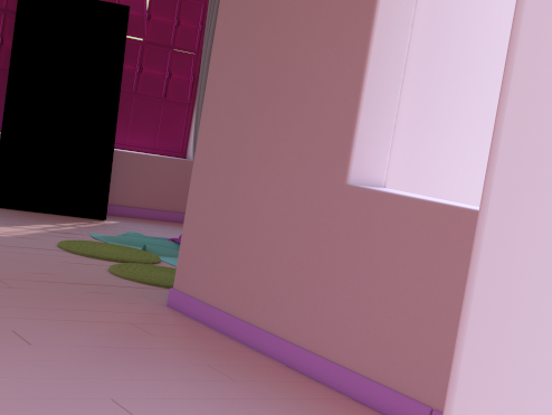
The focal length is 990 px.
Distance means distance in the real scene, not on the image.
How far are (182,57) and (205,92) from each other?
5346 mm

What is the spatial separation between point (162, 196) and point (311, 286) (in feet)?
20.5

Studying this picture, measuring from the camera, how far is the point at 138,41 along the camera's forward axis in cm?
1064

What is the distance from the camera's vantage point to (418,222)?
168 inches

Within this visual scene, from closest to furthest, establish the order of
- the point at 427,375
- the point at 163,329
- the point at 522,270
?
the point at 522,270
the point at 427,375
the point at 163,329

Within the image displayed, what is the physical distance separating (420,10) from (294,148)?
0.91 meters

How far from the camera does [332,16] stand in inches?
192

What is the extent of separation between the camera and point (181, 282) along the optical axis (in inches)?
228

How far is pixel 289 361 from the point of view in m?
4.86

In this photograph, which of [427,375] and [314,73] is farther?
[314,73]

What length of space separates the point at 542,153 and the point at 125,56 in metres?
9.94

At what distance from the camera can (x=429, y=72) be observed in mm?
4969

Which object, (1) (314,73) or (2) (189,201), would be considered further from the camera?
(2) (189,201)

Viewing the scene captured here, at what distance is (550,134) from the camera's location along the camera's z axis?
0.96m

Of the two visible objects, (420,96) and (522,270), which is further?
(420,96)

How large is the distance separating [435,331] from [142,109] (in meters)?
7.18

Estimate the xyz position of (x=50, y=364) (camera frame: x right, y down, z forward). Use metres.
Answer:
(-0.94, 0.66, 4.10)

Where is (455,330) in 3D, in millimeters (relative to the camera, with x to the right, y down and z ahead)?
(707, 487, 4043)

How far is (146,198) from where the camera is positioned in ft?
35.3

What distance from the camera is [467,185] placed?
5.23 meters

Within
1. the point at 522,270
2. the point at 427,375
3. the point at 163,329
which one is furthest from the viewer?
the point at 163,329

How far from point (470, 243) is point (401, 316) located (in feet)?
1.59

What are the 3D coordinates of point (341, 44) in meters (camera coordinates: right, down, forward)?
(0.31, -0.79, 4.80)
